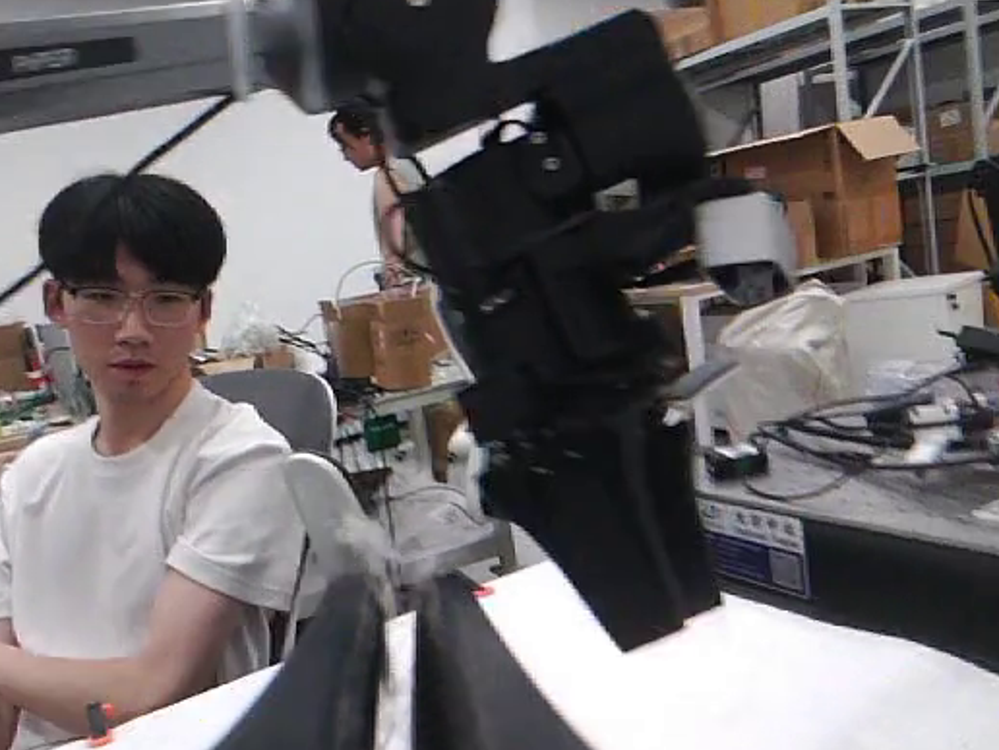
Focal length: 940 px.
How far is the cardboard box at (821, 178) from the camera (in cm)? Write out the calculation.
Real span ≈ 48.3 cm
Edge pixels: (810, 131), (840, 255)
Span in pixels = √((840 − 810)² + (255 − 131)²) = 128 px
Depth = focal length × real span ÷ span in pixels = 940 × 48.3 ÷ 128 = 354.7 cm
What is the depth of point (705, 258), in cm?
30.8
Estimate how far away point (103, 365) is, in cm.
92.6
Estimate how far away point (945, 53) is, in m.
4.41
